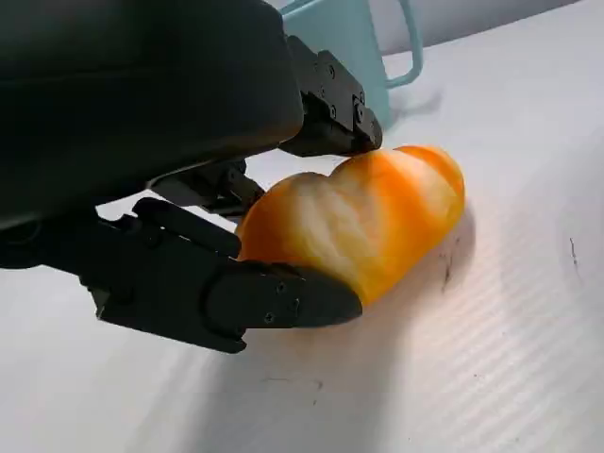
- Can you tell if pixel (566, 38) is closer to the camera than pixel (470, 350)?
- nope
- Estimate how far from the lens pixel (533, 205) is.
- 15.9 centimeters
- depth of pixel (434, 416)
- 11.0 centimeters
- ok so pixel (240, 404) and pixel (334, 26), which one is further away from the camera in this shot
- pixel (334, 26)
